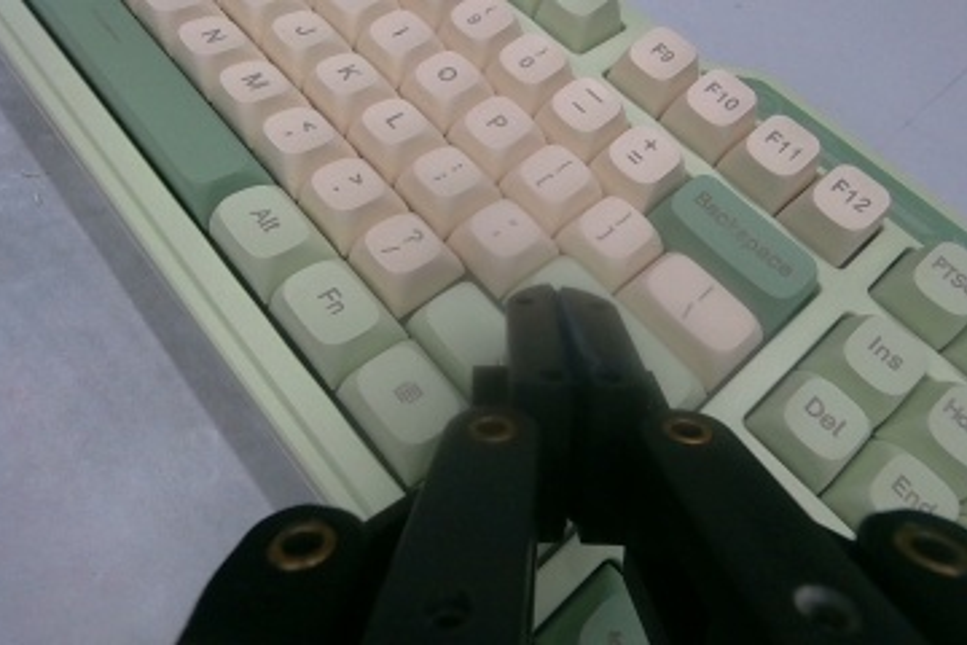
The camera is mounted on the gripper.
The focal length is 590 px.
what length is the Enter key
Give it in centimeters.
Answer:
3.5 cm
